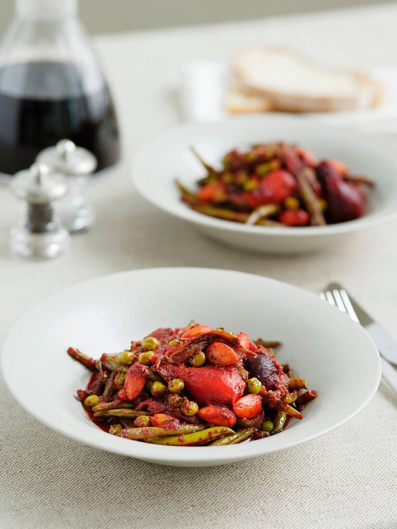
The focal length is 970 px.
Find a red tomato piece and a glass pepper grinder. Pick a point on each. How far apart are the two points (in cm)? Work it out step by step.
Red tomato piece: at (208, 383), depth ≈ 55.5 cm
Glass pepper grinder: at (40, 213), depth ≈ 75.2 cm
Offset across the image ≈ 16.7 cm
Depth offset = 75.2 − 55.5 = 19.7 cm
Straight-line distance = √(offset across the image² + depth offset²) = √(16.7² + 19.7²) = 25.8 cm
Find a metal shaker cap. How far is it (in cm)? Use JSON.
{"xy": [69, 158], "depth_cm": 79.1}
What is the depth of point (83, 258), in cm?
76.8
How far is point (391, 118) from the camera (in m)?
0.997
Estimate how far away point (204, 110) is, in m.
1.026
